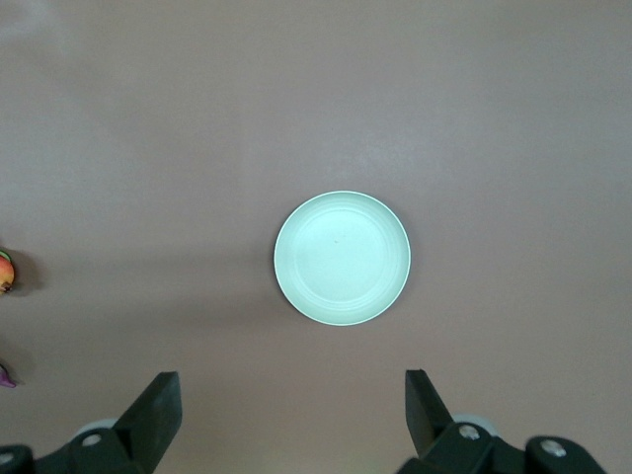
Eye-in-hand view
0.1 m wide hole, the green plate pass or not no
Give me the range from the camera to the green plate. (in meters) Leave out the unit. 0.644
